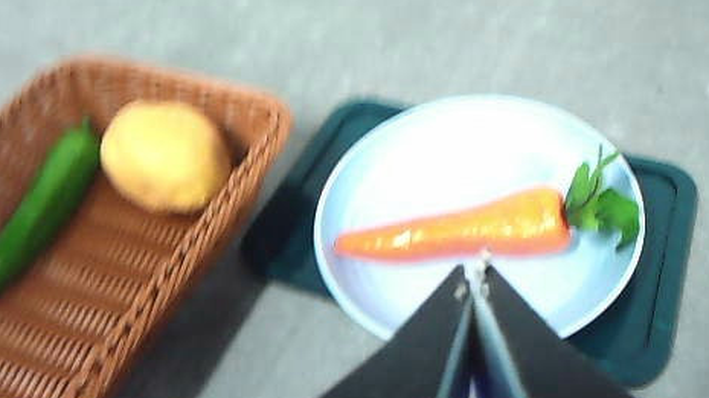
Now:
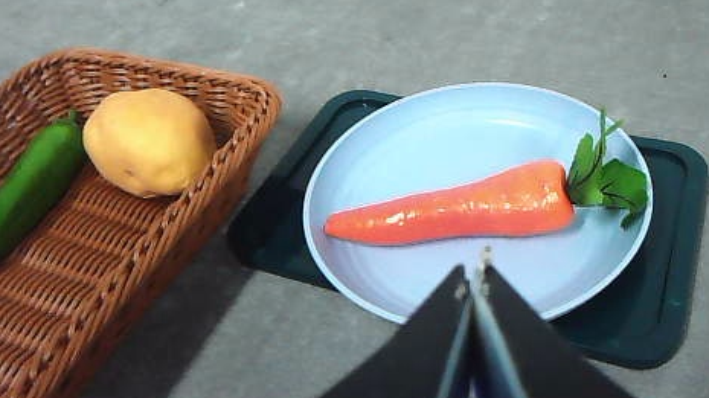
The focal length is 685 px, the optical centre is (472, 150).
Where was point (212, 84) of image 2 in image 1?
[224, 98]
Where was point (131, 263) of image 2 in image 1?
[156, 287]
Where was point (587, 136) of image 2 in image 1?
[584, 165]
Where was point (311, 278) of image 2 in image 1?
[322, 292]
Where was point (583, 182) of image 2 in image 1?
[579, 208]
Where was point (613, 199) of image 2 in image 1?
[607, 224]
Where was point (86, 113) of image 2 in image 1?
[101, 124]
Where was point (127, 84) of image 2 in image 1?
[140, 93]
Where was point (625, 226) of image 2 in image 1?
[619, 250]
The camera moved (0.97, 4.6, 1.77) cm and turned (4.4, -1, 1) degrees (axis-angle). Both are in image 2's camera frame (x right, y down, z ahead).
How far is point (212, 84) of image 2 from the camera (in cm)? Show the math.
In image 1: (224, 98)
Lens distortion: small
Without the rotation = (224, 98) rotated by (-4.4, 1, -1) degrees = (238, 155)
Parallax in y = 155 - 84 = 71 px
Pixels from centre = 155 - 150 = 5 px
Depth = (focal length * move down - pixels from centre * move ahead) / parallax = (685 * 4.6 - 5 * 1.77) / 71 = (3151 - 8.85) / 71 = 3142.15 / 71 = 44.3 cm
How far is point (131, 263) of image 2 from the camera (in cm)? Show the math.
In image 1: (156, 287)
Lens distortion: small
Without the rotation = (156, 287) rotated by (-4.4, 1, -1) degrees = (168, 347)
Parallax in y = 347 - 263 = 84 px
Pixels from centre = 347 - 150 = 197 px
Depth = (focal length * move down - pixels from centre * move ahead) / parallax = (685 * 4.6 - 197 * 1.77) / 84 = (3151 - 348.69) / 84 = 2802.31 / 84 = 33.4 cm
